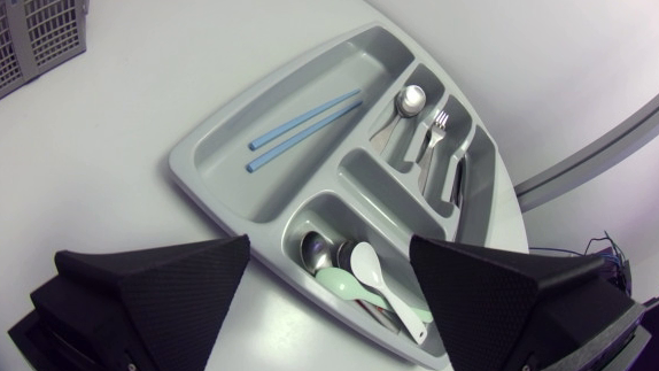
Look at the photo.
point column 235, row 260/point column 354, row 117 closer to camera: Point column 235, row 260
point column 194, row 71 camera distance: 21.4 cm
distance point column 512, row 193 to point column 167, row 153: 61.9 cm
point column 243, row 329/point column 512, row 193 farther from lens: Point column 512, row 193
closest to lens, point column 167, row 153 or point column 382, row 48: Point column 167, row 153
